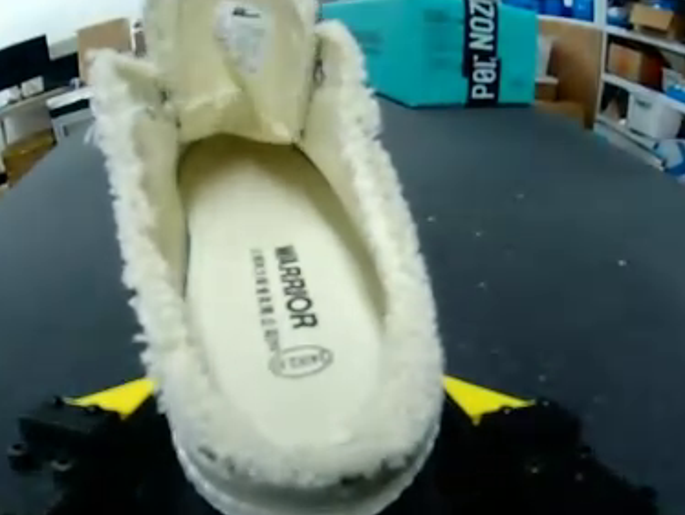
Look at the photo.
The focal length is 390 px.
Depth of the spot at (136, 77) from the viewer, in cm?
~10.4 centimetres
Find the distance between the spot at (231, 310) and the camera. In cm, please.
~11.1 centimetres
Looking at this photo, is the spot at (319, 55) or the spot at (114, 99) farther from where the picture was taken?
the spot at (319, 55)
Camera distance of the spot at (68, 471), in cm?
~4.9 centimetres
